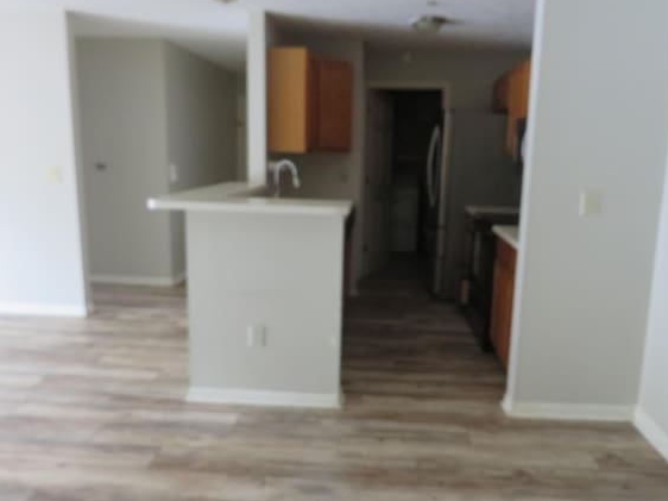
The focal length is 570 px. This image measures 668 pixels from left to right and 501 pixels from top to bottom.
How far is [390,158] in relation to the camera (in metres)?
6.86

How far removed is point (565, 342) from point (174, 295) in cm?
347

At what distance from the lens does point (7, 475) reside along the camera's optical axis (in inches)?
90.9

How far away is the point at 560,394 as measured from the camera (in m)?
2.86

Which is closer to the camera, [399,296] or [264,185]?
[264,185]

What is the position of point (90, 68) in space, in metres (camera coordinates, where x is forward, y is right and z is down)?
(5.24, -2.22, -1.66)

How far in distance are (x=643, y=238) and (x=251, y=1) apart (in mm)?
2752

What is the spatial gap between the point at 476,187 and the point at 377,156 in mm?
1392

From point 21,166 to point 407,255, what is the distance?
4672mm

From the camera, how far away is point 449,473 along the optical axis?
2.37 metres

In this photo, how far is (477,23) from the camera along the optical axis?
13.8 feet

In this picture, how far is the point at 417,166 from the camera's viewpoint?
25.9 feet

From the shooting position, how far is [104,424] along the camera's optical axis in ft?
9.04

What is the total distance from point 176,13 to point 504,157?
2912mm

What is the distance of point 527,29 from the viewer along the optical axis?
435 cm

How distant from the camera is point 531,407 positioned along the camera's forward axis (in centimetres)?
288

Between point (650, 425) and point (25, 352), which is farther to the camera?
point (25, 352)

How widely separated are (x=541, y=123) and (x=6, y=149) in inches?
150

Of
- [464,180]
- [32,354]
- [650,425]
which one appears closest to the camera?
[650,425]

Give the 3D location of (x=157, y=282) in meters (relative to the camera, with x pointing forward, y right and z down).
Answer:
(5.46, -1.70, 0.31)

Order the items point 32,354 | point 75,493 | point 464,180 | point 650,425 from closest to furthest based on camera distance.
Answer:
1. point 75,493
2. point 650,425
3. point 32,354
4. point 464,180

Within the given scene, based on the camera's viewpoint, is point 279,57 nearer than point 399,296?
Yes

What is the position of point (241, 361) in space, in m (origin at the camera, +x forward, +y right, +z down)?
(2.99, -0.49, 0.59)
